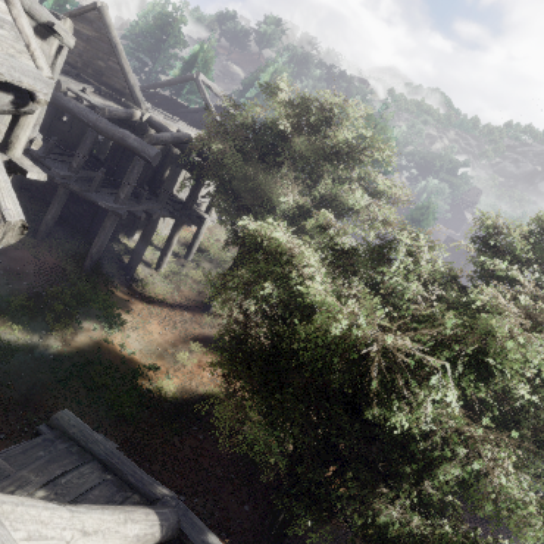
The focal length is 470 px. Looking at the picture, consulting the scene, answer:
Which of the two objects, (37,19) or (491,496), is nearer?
(491,496)

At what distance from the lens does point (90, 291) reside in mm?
14904

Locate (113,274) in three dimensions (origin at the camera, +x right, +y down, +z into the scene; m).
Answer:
(-6.07, 0.01, 17.43)

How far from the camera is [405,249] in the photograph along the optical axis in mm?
9246

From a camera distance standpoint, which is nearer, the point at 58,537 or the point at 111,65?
the point at 58,537

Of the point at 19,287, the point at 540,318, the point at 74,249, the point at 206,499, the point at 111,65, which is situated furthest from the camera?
the point at 111,65

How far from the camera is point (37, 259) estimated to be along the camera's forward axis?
599 inches

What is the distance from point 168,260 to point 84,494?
15686 mm

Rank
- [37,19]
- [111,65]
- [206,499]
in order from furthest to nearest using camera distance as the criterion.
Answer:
[111,65]
[206,499]
[37,19]

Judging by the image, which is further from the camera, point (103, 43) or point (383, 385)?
point (103, 43)

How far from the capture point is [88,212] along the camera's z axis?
18.6 metres

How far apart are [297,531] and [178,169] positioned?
44.4 feet

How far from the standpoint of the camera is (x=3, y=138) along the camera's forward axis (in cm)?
827

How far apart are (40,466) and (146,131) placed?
14237 mm

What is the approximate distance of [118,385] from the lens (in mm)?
13384

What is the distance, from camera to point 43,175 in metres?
8.49

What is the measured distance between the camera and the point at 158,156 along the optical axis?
15.7 m

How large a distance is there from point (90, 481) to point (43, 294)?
8.75m

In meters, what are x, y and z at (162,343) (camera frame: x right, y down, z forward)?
(-3.87, 2.37, 16.36)

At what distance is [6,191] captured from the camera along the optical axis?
5.30 meters

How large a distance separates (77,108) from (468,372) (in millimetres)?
15340

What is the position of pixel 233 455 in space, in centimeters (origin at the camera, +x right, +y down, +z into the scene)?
(-113, 474, 1308)

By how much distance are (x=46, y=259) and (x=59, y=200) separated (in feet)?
7.79
